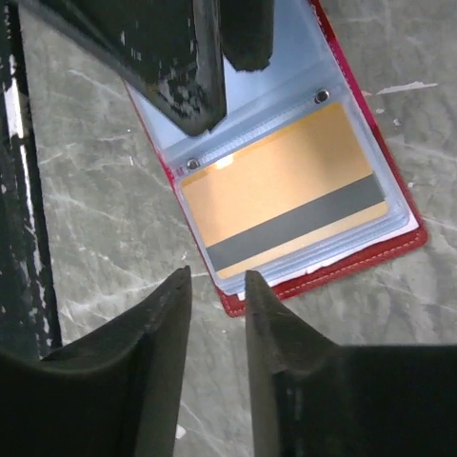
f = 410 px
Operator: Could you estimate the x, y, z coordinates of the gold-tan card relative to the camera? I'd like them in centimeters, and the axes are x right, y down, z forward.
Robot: (2.7, -1.6, 19.0)
